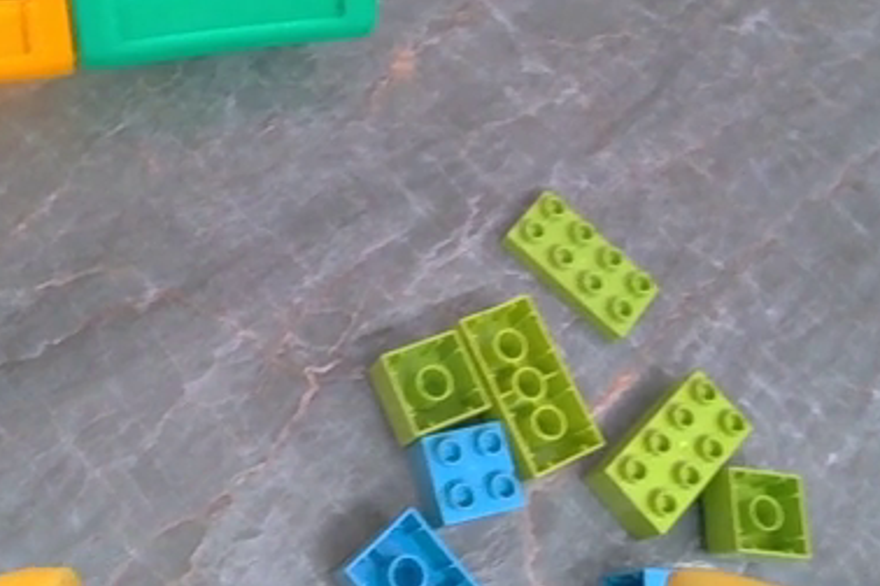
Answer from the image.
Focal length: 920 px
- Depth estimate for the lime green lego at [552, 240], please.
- 38.5 cm
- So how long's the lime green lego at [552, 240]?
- 6.3 cm
